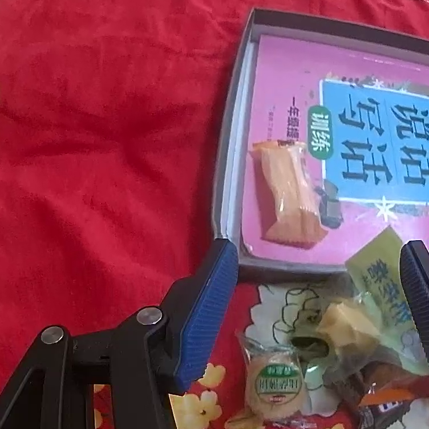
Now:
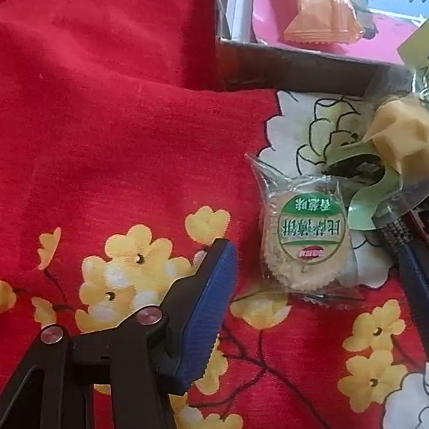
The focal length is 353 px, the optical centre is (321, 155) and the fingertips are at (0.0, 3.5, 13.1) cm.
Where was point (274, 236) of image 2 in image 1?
[252, 388]
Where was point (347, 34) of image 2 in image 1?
[313, 235]
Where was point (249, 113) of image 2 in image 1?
[238, 302]
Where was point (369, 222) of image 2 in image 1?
[320, 379]
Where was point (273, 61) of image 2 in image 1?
[254, 269]
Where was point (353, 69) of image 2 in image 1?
[314, 273]
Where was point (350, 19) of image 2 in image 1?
[316, 224]
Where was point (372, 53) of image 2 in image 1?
[329, 258]
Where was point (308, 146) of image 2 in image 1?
[281, 321]
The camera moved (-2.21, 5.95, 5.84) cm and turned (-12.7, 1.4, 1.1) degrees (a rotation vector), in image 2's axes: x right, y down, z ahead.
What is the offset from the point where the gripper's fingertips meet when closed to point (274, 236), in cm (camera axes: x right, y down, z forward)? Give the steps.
Match in image 1: (252, 388)
Lens distortion: too large to triangulate
Depth: about 11.9 cm
Right of the camera = (x - centre x) * depth / focal length = (274 - 321) * 11.9 / 353 = -1.6 cm
Down from the camera = (y - centre y) * depth / focal length = (236 - 155) * 11.9 / 353 = 2.7 cm
Offset = (right, down, depth) - fingertips = (-1.6, 2.7, 11.9) - (0.0, 3.5, 13.1) = (-1.6, -0.8, -1.2) cm
Between the fingers? yes
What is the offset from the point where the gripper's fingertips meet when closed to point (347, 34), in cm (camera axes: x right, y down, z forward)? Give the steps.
Match in image 1: (313, 235)
Lens distortion: small
With the camera's turn undone = (313, 235) rotated by (12.7, -1.4, -1.1) degrees = (305, 156)
Disparity in y = 156 - 34 = 122 px
Pixels from centre = 156 - 155 = 1 px
Depth = (focal length * move down - pixels from centre * move ahead) / disparity = (353 * 5.95 - 1 * 5.84) / 122 = (2100.35 - 5.84) / 122 = 2094.51 / 122 = 17.2 cm
Right of the camera: about 1.3 cm
Down from the camera: about -6.1 cm
Offset = (right, down, depth) - fingertips = (1.3, -6.1, 17.2) - (0.0, 3.5, 13.1) = (1.3, -9.6, 4.1) cm
Between the fingers? no
